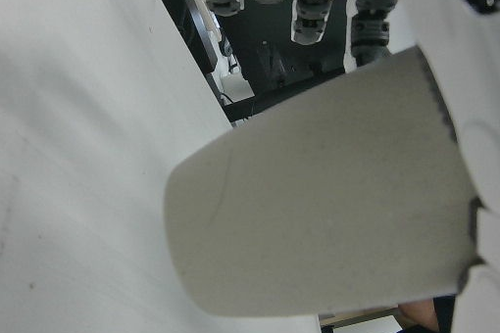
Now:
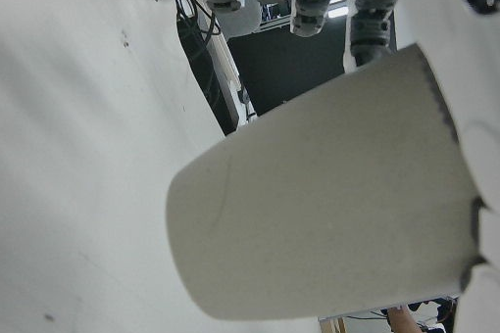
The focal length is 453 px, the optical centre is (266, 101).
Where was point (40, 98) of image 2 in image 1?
out of view
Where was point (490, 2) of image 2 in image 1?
on the gripper
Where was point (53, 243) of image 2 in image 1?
out of view
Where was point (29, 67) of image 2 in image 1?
out of view
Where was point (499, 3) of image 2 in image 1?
on the gripper
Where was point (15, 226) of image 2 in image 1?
out of view
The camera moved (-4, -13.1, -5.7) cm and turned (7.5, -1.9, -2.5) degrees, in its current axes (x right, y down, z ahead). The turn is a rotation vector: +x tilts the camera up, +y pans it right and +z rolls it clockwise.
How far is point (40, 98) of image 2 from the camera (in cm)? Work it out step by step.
Match in image 1: out of view, so can't triangulate
Estimated depth: about 27.5 cm
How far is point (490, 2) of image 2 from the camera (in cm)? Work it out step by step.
Match in image 1: it moves with the camera, so can't triangulate
Estimated depth: about 7.2 cm
